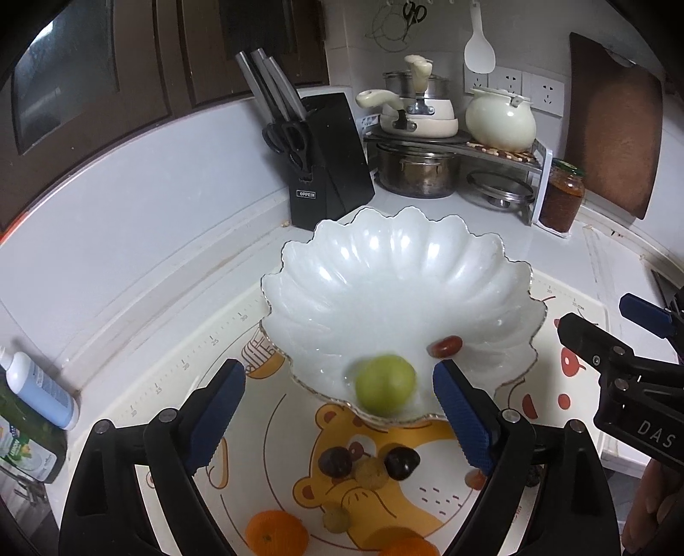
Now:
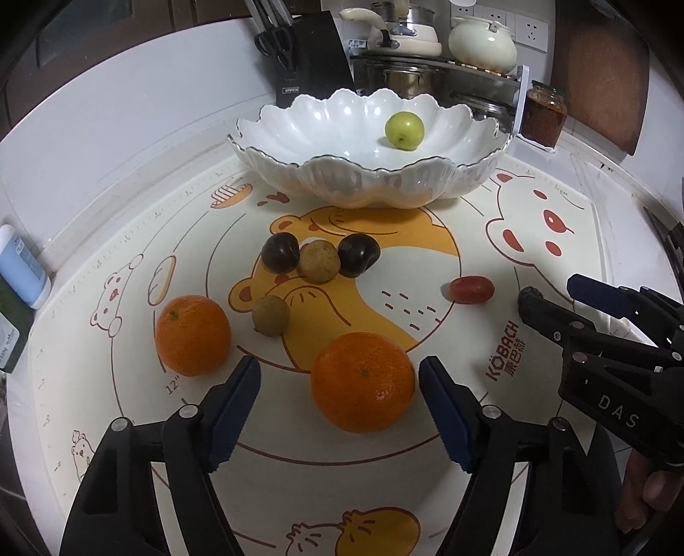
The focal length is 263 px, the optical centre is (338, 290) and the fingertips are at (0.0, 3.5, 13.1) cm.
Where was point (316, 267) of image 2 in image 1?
[369, 484]
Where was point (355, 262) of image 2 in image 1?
[401, 475]
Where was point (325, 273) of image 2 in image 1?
[376, 486]
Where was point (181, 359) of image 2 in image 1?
out of view
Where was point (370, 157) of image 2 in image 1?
[401, 311]
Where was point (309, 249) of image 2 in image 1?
[363, 472]
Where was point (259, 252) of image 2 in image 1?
[311, 449]
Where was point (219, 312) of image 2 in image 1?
[301, 533]
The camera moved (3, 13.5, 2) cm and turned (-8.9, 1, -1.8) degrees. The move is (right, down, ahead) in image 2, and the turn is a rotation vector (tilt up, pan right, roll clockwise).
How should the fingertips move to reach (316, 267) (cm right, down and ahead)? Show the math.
In image 1: (369, 484)
Lens distortion: too large to triangulate
Depth by eye ≈ 15.8 cm
Right of the camera = (x - centre x) × depth / focal length = (316 - 338) × 15.8 / 263 = -1.3 cm
Down from the camera = (y - centre y) × depth / focal length = (267 - 290) × 15.8 / 263 = -1.4 cm
From the fingertips = (right, down, depth) - fingertips = (-1.3, -1.4, 15.8) - (0.0, 3.5, 13.1) = (-1.3, -4.9, 2.7) cm
Between the fingers? no
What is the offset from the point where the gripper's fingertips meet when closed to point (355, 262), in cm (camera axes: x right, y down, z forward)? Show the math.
In image 1: (401, 475)
Lens distortion: too large to triangulate
Depth by eye ≈ 16.3 cm
Right of the camera = (x - centre x) × depth / focal length = (355 - 338) × 16.3 / 263 = 1.1 cm
Down from the camera = (y - centre y) × depth / focal length = (262 - 290) × 16.3 / 263 = -1.7 cm
From the fingertips = (right, down, depth) - fingertips = (1.1, -1.7, 16.3) - (0.0, 3.5, 13.1) = (1.1, -5.2, 3.2) cm
Between the fingers? no
